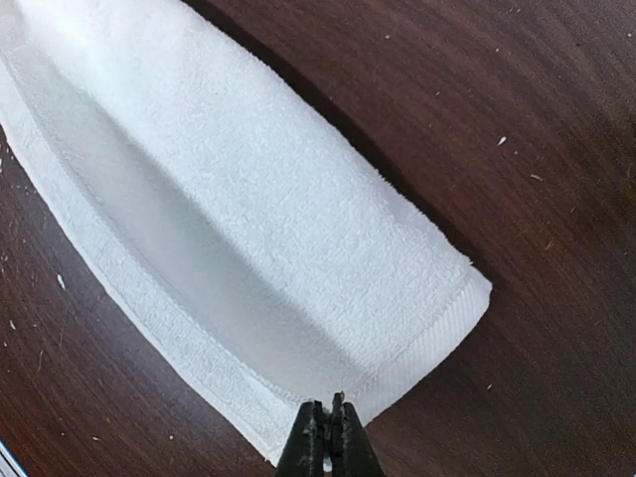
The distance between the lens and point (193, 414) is 13.8 cm.
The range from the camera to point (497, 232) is 13.3 cm.
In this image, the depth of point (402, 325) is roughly 12.9 cm.
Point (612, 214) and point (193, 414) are 23.4 cm apart.
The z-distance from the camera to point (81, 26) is 13.6 cm.
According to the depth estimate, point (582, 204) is 13.1 cm from the camera.
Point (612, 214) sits 13.0 cm from the camera.
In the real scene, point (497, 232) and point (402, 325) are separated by 5.8 cm, point to point.
